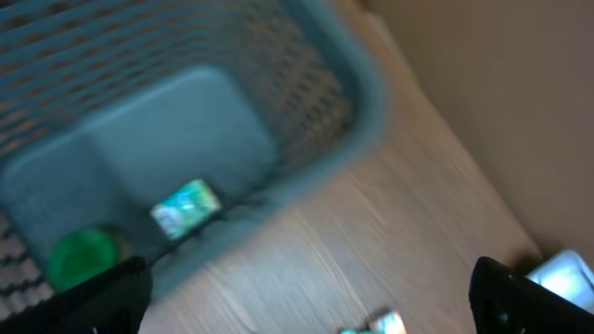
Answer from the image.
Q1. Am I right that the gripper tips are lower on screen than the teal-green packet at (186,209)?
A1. Yes.

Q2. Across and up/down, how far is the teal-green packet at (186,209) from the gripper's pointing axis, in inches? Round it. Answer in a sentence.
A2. The alignment correction needed for the teal-green packet at (186,209) in the gripper's frame is 6 inches to the left and 7 inches down.

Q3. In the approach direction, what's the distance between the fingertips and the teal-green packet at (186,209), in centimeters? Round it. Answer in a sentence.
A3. The teal-green packet at (186,209) lies ahead of the gripper tips, along the gripper axis, by 29 centimeters.

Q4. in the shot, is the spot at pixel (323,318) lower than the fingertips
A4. Yes.

